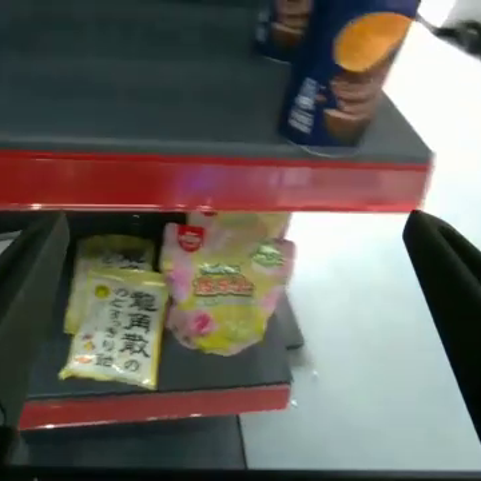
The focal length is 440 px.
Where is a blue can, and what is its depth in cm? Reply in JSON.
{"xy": [357, 28], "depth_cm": 25.4}
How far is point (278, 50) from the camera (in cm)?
41.5
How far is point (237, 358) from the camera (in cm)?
68.1
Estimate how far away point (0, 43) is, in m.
0.388
